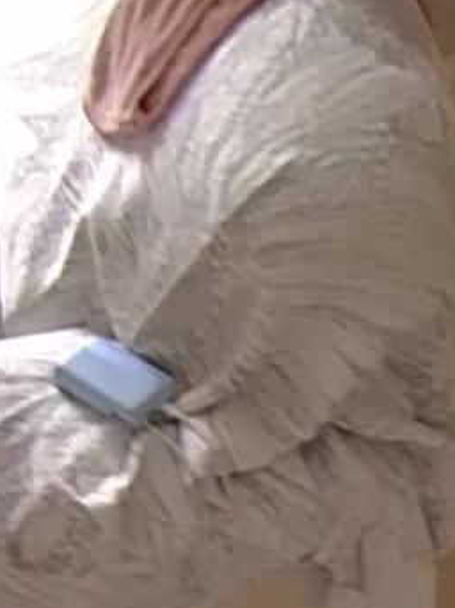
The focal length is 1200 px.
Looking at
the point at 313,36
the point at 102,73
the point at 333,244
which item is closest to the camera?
the point at 333,244

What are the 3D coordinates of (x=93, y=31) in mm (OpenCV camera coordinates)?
(-162, -325, 1471)

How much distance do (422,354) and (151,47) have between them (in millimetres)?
427

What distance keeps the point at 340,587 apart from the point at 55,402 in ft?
1.139

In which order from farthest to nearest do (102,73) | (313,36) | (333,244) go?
(102,73), (313,36), (333,244)

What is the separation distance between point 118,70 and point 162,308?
10.92 inches

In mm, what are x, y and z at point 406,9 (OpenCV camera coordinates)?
(177, -291, 1245)

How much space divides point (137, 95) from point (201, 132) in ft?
0.390

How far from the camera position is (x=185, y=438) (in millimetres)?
1157

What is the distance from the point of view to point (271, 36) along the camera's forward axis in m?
1.206

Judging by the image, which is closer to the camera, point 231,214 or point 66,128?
point 231,214

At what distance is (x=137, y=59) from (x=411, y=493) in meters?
0.535

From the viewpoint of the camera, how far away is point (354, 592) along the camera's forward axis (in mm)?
1248

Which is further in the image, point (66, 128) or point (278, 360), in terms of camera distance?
point (66, 128)

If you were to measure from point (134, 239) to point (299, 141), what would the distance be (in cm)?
22.2

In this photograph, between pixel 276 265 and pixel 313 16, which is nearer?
pixel 276 265

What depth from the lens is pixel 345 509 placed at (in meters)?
1.156

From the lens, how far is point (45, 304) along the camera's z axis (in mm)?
1349

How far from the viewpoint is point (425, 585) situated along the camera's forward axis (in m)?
1.279

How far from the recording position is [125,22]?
1351 mm

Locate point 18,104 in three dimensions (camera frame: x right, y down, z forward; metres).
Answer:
(-0.268, -0.254, 1.558)

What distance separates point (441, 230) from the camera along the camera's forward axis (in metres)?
1.101

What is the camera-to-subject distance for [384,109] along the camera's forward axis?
1131 mm
